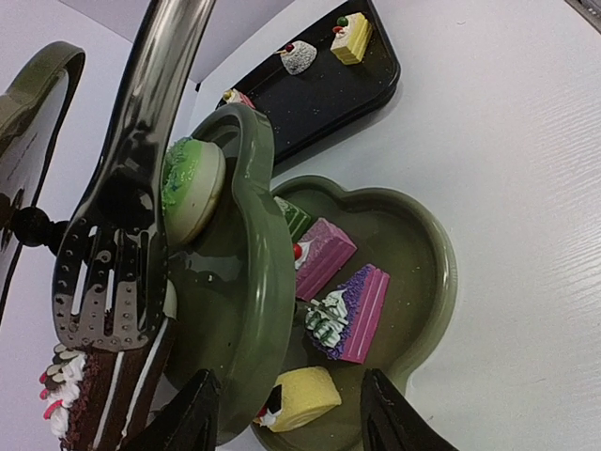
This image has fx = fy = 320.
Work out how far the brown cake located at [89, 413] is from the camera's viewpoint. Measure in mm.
It's roughly 88 millimeters from the lens.
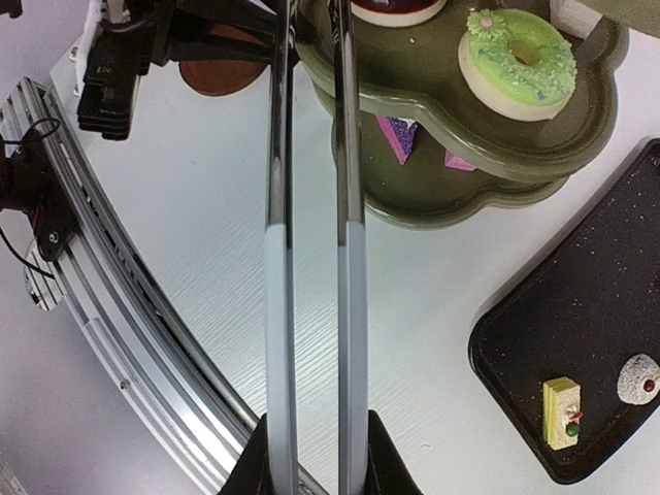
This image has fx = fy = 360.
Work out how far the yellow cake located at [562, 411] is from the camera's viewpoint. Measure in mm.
It's roughly 253 millimeters from the lens.
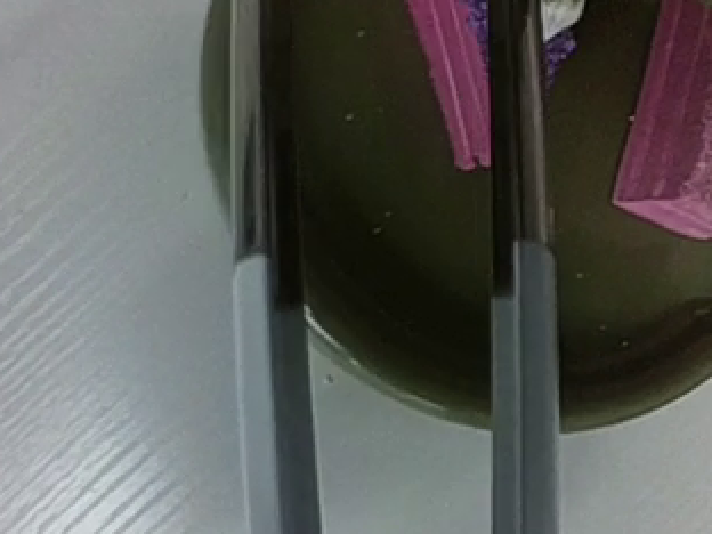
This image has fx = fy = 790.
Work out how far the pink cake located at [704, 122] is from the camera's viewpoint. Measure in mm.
It's roughly 158 millimeters from the lens.
